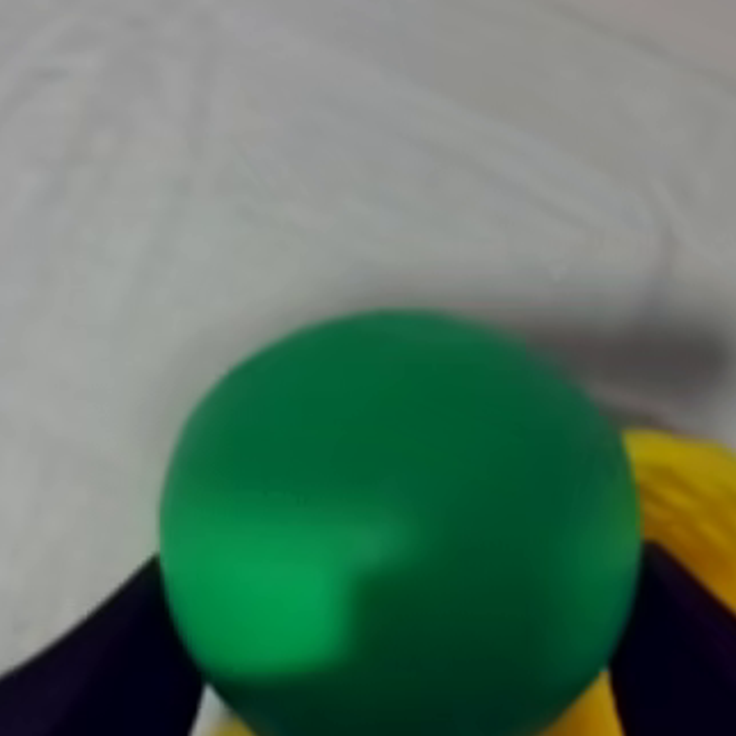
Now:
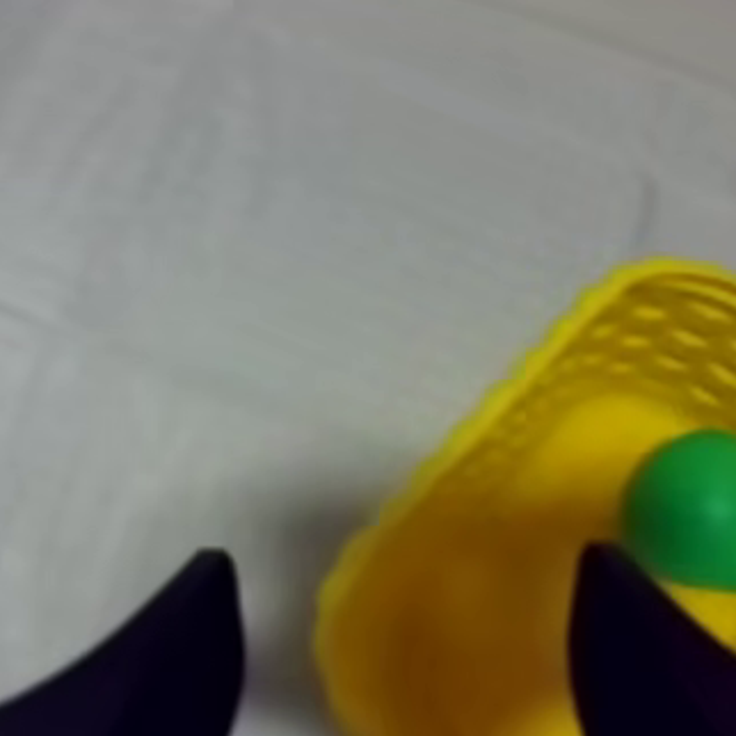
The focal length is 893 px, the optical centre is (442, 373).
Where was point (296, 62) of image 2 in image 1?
[229, 48]
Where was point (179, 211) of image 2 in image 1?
[68, 240]
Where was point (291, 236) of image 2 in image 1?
[196, 282]
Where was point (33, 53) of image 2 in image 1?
out of view
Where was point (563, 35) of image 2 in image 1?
[576, 28]
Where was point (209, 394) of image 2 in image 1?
[84, 477]
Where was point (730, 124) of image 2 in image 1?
out of view
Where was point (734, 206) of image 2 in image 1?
out of view
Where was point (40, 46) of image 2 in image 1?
out of view
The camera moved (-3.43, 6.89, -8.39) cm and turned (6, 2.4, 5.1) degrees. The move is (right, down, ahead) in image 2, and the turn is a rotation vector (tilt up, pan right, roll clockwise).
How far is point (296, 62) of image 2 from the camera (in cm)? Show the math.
Same point in image 1: (229, 48)
Lens distortion: too large to triangulate
Depth by eye ≈ 41.5 cm
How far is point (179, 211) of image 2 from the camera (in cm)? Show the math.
Same point in image 1: (68, 240)
Lens distortion: too large to triangulate
Depth by eye ≈ 38.5 cm
